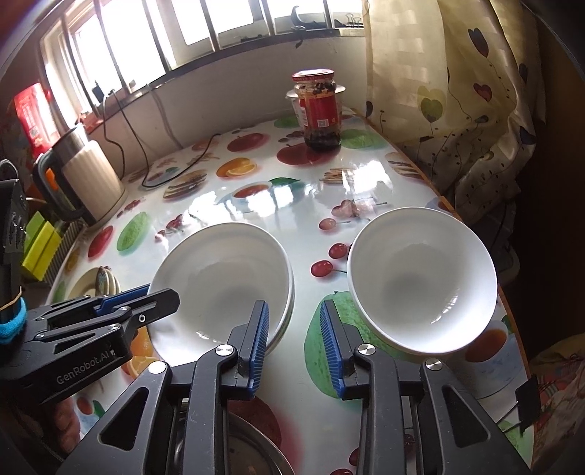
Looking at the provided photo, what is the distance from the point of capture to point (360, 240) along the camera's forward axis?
151 mm

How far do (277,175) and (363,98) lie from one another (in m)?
0.379

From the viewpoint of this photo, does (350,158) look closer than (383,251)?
No

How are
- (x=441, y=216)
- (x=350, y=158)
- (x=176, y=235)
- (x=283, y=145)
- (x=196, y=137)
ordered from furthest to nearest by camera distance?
(x=196, y=137) > (x=283, y=145) > (x=350, y=158) > (x=176, y=235) > (x=441, y=216)

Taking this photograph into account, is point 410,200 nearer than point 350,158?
Yes

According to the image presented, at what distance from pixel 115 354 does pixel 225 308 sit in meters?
0.102

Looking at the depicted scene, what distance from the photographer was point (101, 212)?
0.363m

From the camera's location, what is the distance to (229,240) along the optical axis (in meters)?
0.170

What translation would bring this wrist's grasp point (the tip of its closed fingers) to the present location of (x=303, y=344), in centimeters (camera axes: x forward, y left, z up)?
(4.1, -0.8, -4.1)

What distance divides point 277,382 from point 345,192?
0.226 meters

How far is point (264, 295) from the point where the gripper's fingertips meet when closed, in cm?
3.9

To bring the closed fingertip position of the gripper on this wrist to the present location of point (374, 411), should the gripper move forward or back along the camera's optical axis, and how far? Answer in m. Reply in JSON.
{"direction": "back", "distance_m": 0.081}

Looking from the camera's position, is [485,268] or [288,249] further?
[288,249]

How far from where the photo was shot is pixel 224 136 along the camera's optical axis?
49.6cm

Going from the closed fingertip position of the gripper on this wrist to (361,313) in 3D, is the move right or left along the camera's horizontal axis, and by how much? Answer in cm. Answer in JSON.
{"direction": "right", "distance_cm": 3.8}

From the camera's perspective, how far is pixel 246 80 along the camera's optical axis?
428 mm

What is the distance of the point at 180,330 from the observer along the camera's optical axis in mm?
143

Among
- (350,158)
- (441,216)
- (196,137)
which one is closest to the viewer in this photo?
(441,216)

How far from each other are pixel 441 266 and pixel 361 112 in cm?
46.5

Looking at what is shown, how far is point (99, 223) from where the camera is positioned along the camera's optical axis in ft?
1.216

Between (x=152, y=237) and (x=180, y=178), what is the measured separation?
0.159m

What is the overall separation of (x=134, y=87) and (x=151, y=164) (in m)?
0.246

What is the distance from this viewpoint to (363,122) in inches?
16.08

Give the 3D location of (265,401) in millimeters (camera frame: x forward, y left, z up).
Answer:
(145, 21, -119)

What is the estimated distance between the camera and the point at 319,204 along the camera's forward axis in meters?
0.266

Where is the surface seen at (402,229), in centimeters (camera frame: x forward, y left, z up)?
(15.7, -8.4, 1.5)

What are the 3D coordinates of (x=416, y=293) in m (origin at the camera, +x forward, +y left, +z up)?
(0.162, -0.102, -0.037)
